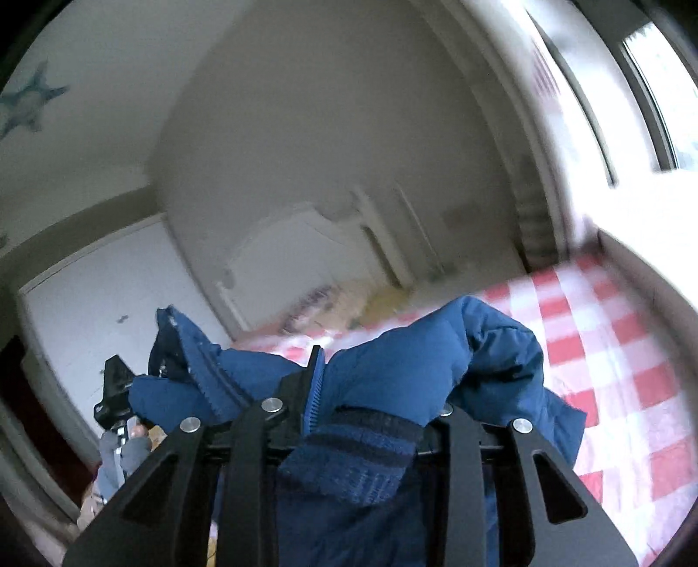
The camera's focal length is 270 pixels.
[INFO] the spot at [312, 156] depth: 1.270 meters.
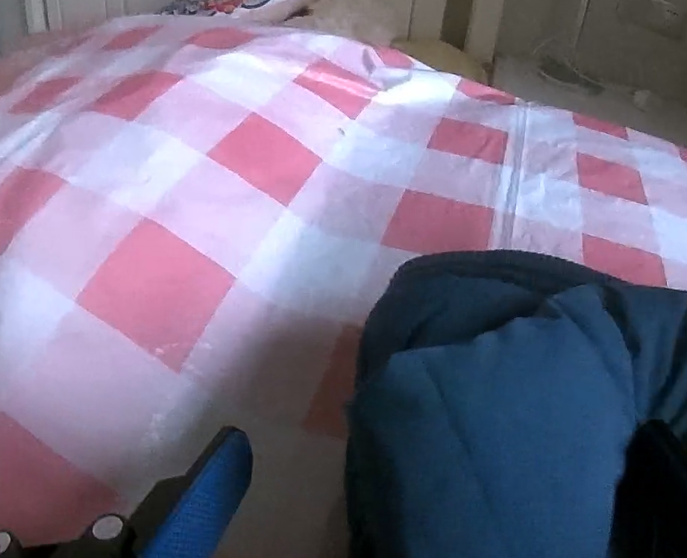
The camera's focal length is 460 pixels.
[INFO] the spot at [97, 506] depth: 0.130 meters.
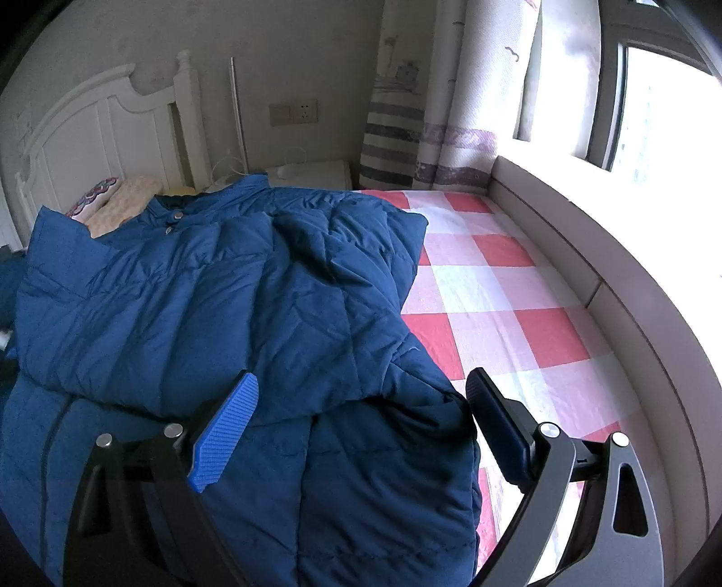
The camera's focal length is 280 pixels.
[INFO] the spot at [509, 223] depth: 0.302 meters.
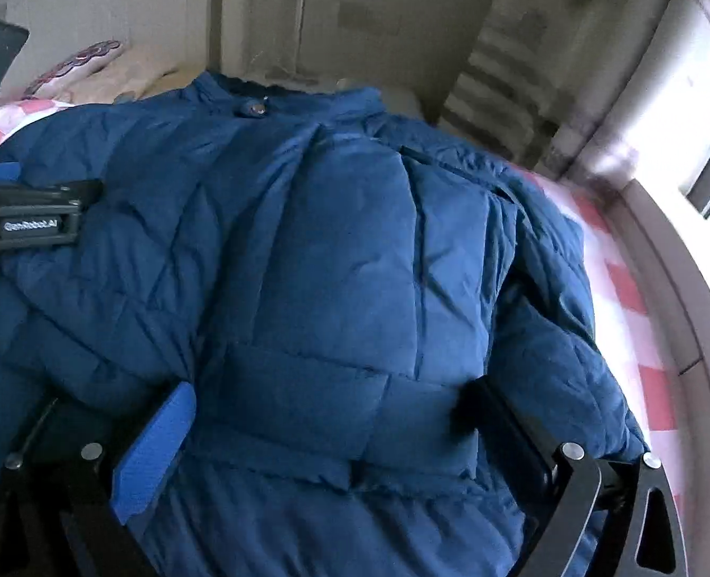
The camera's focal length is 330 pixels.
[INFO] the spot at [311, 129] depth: 0.148 meters.
